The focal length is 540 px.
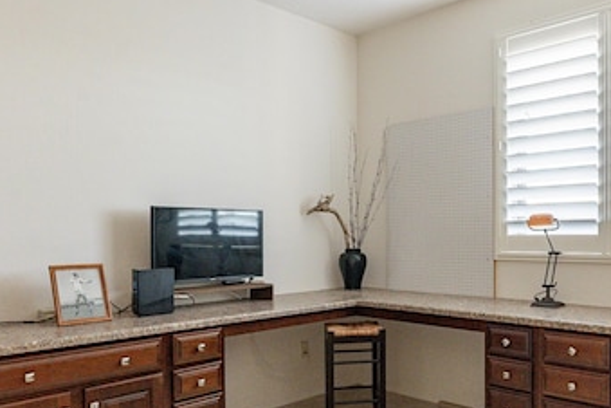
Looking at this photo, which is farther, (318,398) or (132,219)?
(318,398)

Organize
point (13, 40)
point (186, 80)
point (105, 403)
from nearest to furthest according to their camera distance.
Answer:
1. point (105, 403)
2. point (13, 40)
3. point (186, 80)

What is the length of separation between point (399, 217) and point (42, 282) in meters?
2.49

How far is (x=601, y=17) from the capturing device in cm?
314

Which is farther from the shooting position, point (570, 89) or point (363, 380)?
point (363, 380)

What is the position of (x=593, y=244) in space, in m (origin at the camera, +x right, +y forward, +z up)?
(1.78, 3.11, -0.25)

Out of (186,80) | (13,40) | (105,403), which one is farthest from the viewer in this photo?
(186,80)

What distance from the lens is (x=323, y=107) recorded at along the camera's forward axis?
15.3 ft

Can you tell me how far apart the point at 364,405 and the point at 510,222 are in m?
1.79

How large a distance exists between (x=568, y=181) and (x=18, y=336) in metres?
3.10

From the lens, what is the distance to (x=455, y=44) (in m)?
4.05

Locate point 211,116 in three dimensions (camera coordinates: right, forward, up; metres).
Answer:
(-0.62, 3.98, 0.59)

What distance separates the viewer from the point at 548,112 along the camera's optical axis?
339 centimetres

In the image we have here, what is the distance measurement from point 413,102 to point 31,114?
8.46ft

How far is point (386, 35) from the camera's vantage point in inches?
182

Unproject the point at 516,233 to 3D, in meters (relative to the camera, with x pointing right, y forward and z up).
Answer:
(1.45, 3.55, -0.20)

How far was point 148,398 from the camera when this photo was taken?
2897mm

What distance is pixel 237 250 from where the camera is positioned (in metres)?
3.75

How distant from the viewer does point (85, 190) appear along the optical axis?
343 cm

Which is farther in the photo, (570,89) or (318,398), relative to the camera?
(318,398)

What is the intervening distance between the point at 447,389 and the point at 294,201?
6.20 feet

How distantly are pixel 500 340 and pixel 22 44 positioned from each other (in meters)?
3.08

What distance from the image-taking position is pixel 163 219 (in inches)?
136
